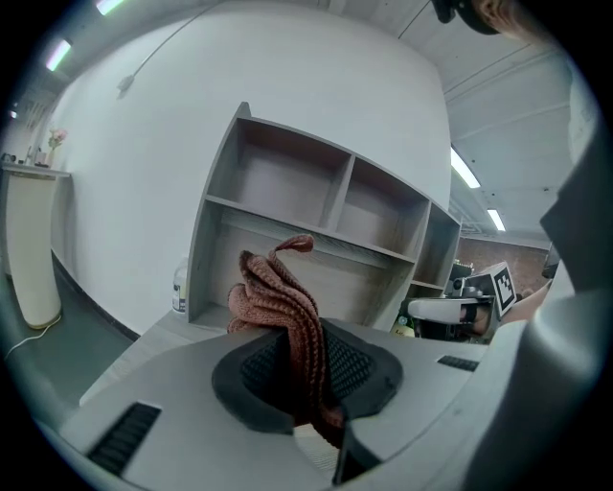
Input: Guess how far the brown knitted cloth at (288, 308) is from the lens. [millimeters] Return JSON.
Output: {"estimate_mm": 89}
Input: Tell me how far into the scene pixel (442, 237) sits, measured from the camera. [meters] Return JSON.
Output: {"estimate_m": 0.529}
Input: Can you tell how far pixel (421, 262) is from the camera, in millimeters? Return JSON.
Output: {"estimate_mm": 576}
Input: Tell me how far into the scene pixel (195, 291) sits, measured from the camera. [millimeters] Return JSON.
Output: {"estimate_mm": 334}
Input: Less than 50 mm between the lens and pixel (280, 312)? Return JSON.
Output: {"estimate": false}
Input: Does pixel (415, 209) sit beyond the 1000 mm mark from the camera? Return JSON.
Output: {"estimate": false}
